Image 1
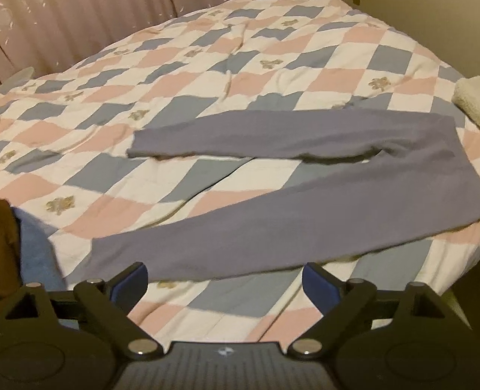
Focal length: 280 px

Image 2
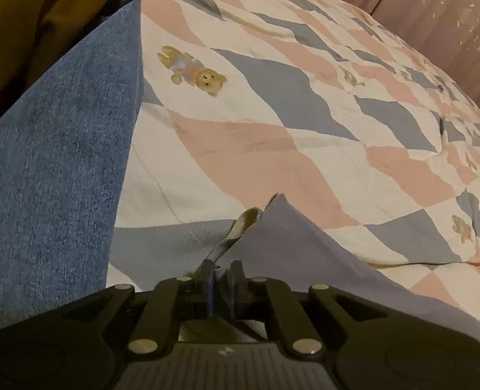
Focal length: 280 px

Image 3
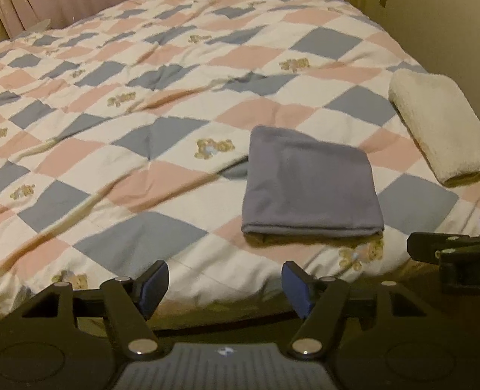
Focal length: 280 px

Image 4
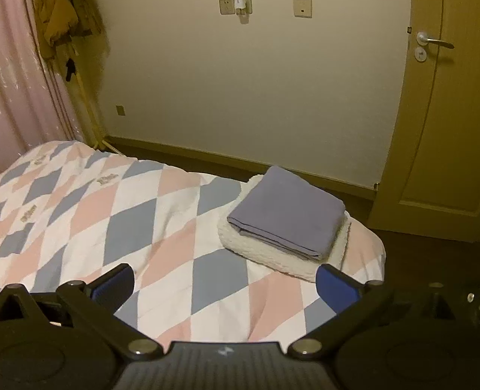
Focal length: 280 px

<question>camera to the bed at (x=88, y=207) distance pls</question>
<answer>Roughly 70.7 cm from the viewpoint.</answer>
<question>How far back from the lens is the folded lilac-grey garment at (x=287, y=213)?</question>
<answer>I'd say 59.0 cm.</answer>
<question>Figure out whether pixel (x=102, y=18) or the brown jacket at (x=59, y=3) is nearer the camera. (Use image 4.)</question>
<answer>It looks like the brown jacket at (x=59, y=3) is nearer.</answer>
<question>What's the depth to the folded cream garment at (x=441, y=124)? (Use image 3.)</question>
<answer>Estimated at 45.2 cm.</answer>
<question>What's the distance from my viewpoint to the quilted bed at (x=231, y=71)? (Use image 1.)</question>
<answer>81.7 cm from the camera.</answer>
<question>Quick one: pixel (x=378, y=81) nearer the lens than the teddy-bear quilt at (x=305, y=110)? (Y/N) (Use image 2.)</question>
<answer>N</answer>
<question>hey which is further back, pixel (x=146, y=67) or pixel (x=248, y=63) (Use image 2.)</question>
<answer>Looks like pixel (x=248, y=63).</answer>
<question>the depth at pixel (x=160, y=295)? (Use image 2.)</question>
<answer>That's 8.8 cm.</answer>
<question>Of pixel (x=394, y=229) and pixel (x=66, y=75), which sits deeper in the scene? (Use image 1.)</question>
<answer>Pixel (x=66, y=75) is more distant.</answer>
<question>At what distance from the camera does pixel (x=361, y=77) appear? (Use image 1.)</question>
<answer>It's roughly 74.4 cm from the lens.</answer>
